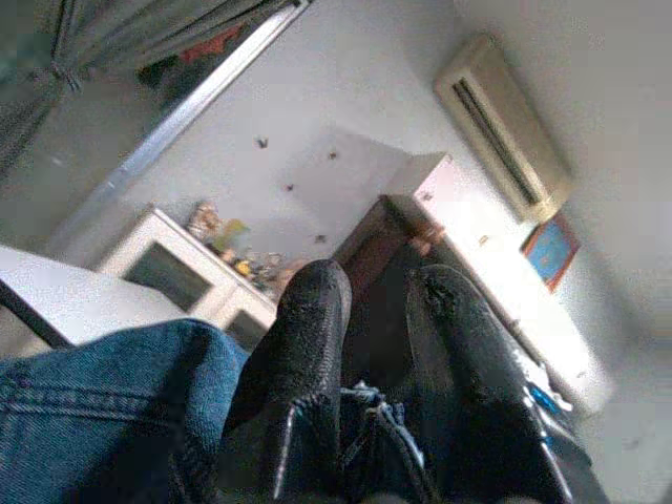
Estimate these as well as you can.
<question>How far does the camera sit from the surface at x=247, y=381? (in centimeters)</question>
<answer>6.3 cm.</answer>
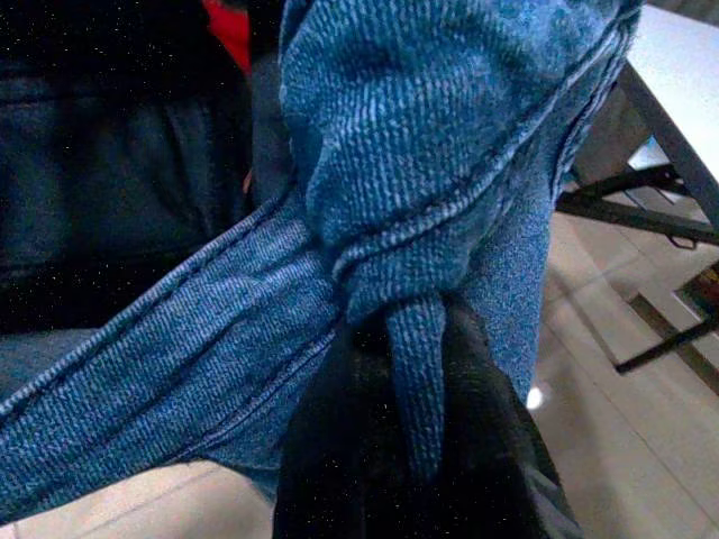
<question>How far does the camera sit from the surface at x=264, y=244? (in centimeters)</question>
<answer>9.4 cm.</answer>
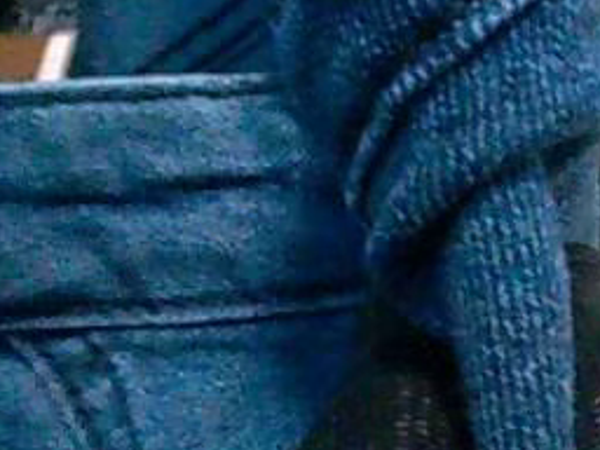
<question>How far does the camera sit from the surface at x=258, y=420? (in centimeters)</question>
<answer>10.2 cm.</answer>
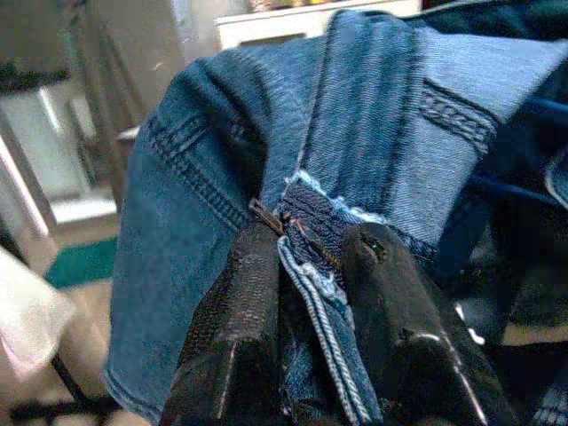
<question>How far does the camera sit from the surface at x=219, y=104? (in centimeters)</question>
<answer>12.7 cm.</answer>
